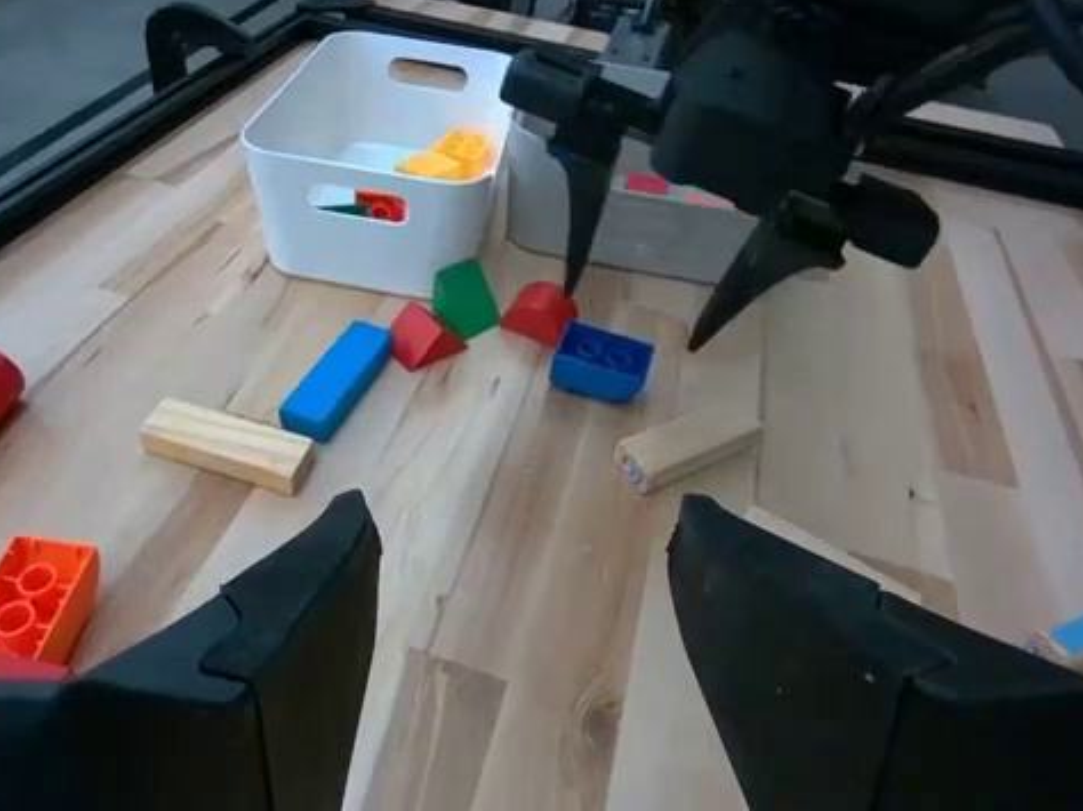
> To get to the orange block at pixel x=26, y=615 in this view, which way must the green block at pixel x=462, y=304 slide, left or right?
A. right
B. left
B. left
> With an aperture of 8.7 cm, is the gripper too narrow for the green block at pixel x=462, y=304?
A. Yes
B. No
B. No
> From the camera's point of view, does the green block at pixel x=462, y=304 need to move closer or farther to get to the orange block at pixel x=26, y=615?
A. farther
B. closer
B. closer
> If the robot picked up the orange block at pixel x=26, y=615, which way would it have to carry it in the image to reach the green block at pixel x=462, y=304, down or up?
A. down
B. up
B. up
